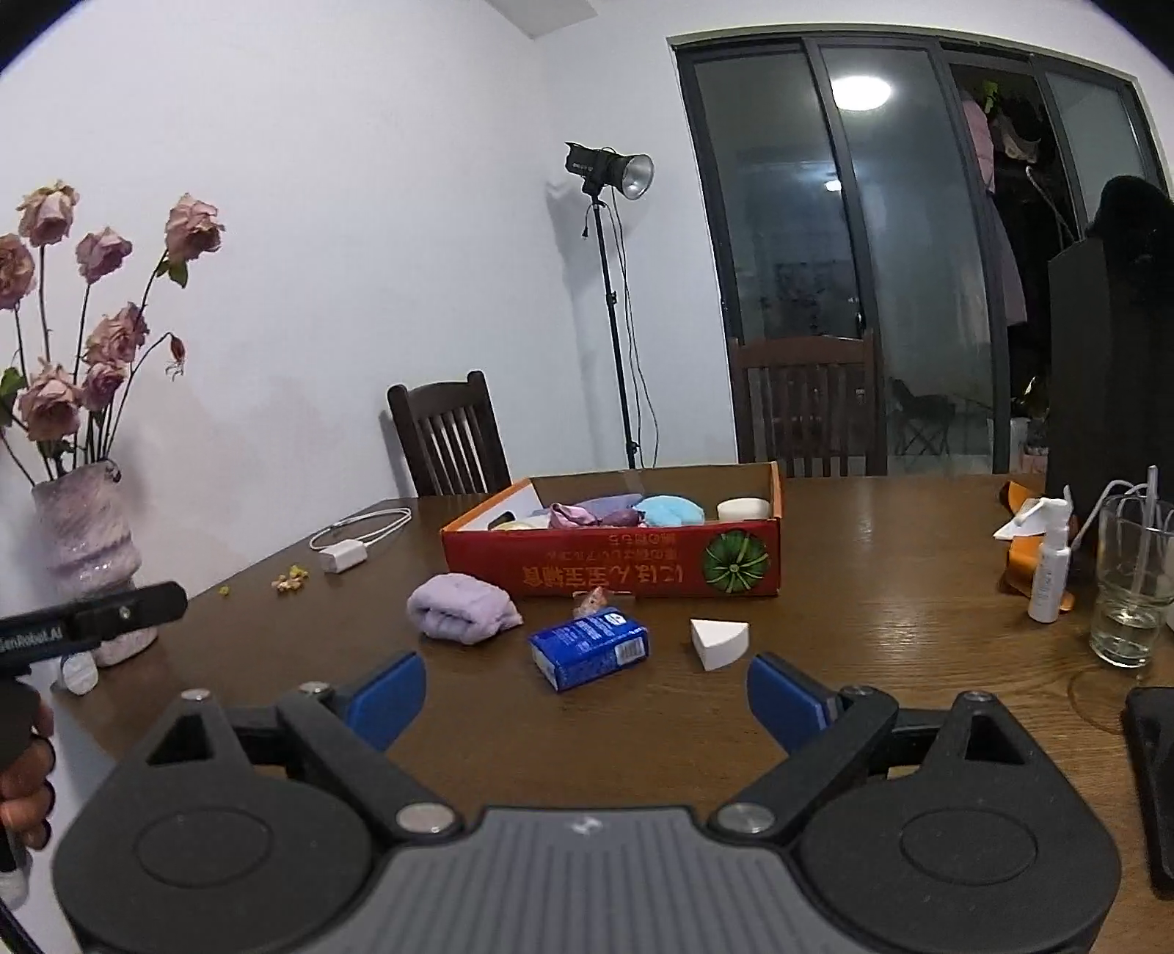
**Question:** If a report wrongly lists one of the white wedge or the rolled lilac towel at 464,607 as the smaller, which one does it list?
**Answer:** The rolled lilac towel

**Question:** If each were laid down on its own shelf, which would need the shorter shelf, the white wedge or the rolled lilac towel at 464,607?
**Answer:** The white wedge

